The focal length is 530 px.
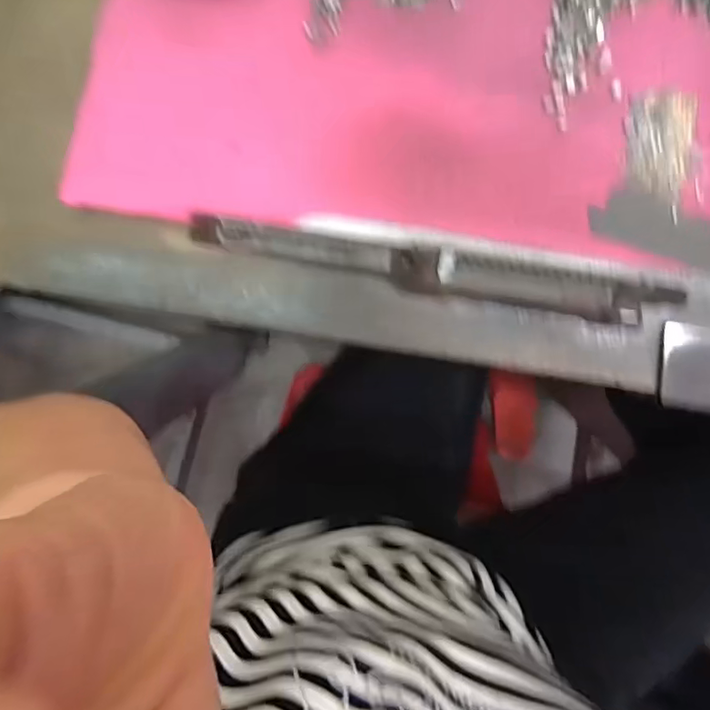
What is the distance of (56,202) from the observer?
33.5cm

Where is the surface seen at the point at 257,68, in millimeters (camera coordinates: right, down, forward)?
(-63, -188, 322)

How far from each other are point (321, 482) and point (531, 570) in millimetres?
230

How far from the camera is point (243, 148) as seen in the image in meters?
0.325

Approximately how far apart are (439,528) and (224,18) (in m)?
0.507

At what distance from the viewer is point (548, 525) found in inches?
22.91

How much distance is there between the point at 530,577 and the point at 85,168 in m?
0.544

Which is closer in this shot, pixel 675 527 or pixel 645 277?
pixel 645 277

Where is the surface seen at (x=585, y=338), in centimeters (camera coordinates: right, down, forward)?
(15.4, -1.4, 34.9)

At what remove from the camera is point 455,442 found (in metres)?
0.587

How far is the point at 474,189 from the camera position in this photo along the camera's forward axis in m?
0.333

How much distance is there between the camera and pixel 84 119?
1.044 feet

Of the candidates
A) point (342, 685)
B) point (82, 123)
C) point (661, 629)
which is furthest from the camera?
point (661, 629)

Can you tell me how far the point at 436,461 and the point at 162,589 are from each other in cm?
52.6

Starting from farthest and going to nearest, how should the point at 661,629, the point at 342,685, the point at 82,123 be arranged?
the point at 661,629, the point at 82,123, the point at 342,685

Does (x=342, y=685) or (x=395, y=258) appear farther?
(x=395, y=258)

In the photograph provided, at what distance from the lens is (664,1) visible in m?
0.316

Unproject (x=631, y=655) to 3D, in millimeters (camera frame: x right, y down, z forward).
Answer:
(251, 264, 523)

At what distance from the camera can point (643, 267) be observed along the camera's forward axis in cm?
33.1

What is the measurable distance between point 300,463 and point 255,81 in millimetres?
385

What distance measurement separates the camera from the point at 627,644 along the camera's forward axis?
52.7cm

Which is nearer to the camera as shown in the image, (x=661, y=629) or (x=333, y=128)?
(x=333, y=128)

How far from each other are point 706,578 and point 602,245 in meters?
0.377
